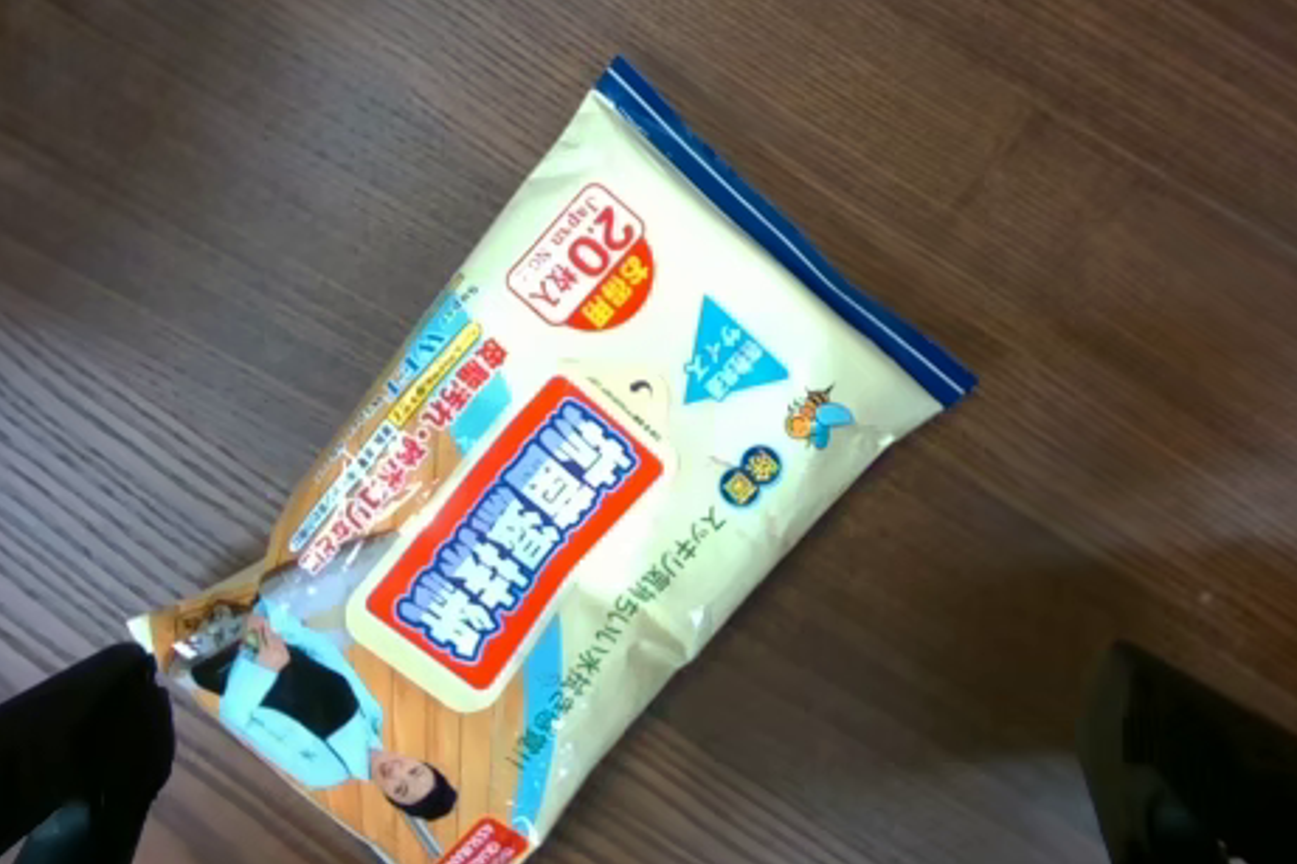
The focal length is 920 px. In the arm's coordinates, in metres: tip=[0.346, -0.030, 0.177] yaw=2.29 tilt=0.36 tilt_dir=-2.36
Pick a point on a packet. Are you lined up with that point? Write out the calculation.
Packet: pixel (645, 386)
Spot straight below the gripper: (634, 436)
Error right in the picture ≈ 0.003 m
Error up in the picture ≈ 0.014 m
Picture right, in the arm's axes = (cos(yaw), sin(yaw)) = (cos(2.29), sin(2.29)) = (-0.659, 0.752)
Picture up, in the arm's axes = (-sin(yaw), cos(yaw)) = (-0.752, -0.659)
Move = error right × picture right + error up × picture up = 0.003 × (-0.659, 0.752) + 0.014 × (-0.752, -0.659) = (-0.013, -0.007) m
New position = tip + move = (0.346, -0.030) + (-0.013, -0.007) = (0.333, -0.037) m
Length of the move = √((-0.013)² + (-0.007)²) = 0.015 m
Lined up (within 0.02 m)? 0.015 < 0.02, so yes
